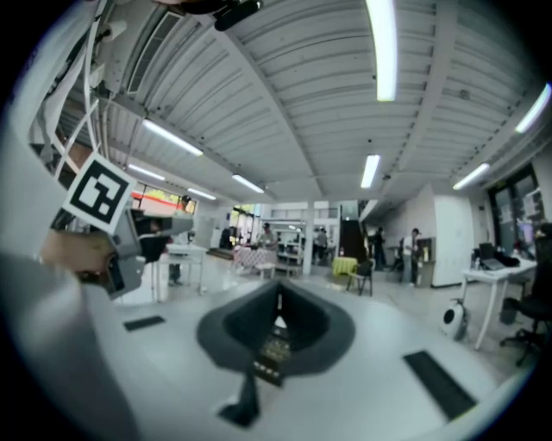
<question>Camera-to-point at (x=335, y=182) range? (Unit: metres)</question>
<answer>3.58 m.</answer>
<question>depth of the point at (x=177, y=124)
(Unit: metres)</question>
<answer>1.76 m.</answer>
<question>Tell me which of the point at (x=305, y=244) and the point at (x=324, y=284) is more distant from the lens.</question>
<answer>The point at (x=305, y=244).</answer>
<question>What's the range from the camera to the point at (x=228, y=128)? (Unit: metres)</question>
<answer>2.00 m.</answer>
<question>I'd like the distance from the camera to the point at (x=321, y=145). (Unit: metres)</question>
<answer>2.25 m.</answer>
